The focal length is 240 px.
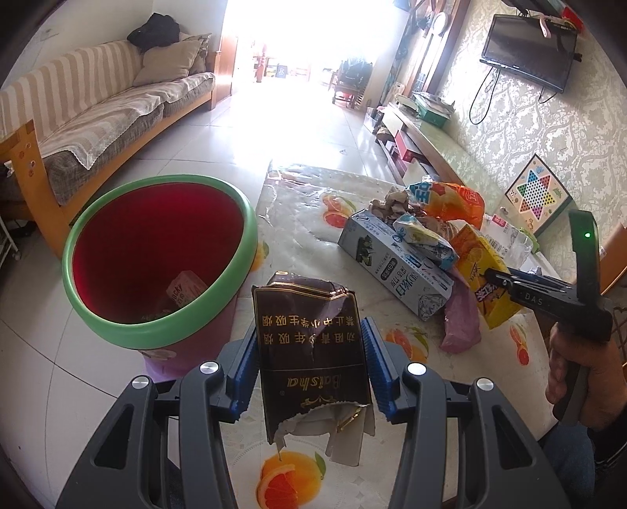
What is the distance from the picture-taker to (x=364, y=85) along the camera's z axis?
7.930ft

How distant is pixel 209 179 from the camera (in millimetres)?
290

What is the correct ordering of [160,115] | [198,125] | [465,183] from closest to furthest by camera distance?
1. [465,183]
2. [160,115]
3. [198,125]

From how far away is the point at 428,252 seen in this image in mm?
254

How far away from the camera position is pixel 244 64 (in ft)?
7.19

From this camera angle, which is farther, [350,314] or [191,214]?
[191,214]

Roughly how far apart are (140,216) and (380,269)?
34.6 centimetres

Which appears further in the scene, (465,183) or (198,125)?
(198,125)

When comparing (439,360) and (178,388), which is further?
(439,360)

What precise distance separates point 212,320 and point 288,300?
12.8 cm

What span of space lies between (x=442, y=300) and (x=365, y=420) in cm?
18.2

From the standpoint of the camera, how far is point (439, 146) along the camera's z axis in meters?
1.02

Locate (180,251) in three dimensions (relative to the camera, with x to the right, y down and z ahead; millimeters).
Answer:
(-234, -21, 375)

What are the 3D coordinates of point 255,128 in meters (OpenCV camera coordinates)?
(-0.434, -1.007, 1.558)

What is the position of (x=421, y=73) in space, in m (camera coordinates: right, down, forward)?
(1.022, -1.815, 1.591)

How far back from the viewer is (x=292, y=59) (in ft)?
10.76

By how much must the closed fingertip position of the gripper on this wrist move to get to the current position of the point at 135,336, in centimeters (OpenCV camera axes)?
(-14.9, 2.6, 2.4)

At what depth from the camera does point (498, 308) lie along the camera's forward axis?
0.22 m

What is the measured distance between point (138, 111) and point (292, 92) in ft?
8.45

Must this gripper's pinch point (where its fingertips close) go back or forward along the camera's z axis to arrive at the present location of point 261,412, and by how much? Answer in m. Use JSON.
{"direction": "forward", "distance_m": 0.035}

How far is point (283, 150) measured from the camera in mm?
1385

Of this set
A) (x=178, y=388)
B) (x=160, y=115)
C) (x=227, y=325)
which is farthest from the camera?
(x=160, y=115)

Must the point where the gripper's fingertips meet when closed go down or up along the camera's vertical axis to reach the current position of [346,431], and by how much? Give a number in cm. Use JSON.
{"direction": "down", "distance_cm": 3.7}

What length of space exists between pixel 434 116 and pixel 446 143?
0.48 meters

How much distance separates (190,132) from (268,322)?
1798mm

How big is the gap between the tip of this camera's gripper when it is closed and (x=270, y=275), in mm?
133

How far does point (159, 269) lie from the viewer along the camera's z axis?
375 millimetres
